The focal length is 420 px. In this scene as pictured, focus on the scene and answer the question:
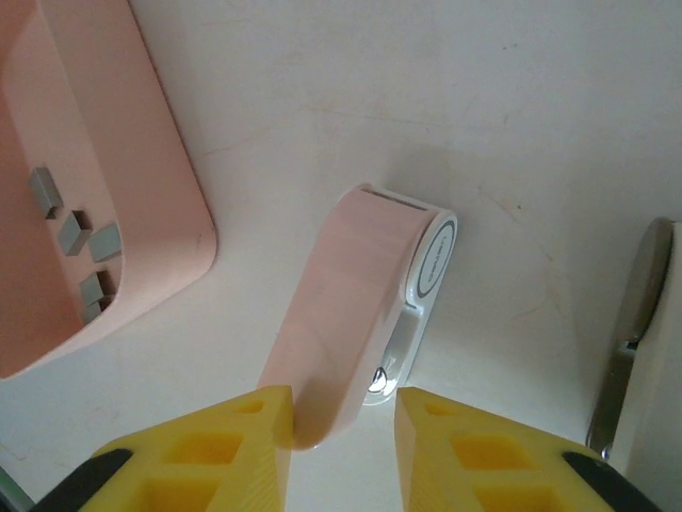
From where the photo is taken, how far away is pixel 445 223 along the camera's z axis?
0.338 ft

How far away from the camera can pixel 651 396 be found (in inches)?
2.63

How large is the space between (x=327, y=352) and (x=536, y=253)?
0.191ft

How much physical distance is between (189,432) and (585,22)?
0.392 feet

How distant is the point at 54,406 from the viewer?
251 mm

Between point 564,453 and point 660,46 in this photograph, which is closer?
point 564,453

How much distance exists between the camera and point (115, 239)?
18.7cm

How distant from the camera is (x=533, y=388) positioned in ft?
0.359

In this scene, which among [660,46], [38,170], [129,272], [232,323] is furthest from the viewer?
[38,170]

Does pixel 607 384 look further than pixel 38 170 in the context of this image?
No

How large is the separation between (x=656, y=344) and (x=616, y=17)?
7.2cm

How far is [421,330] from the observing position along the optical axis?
120 millimetres

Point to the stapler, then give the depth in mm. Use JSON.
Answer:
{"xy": [353, 299], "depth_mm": 94}

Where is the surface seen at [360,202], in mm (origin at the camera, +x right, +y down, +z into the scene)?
(5, -13, 102)

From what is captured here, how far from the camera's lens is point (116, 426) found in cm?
21.6

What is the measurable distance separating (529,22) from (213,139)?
111 millimetres

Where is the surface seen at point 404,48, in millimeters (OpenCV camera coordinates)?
(18, -59, 118)

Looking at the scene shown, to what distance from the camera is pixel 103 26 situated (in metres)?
0.151
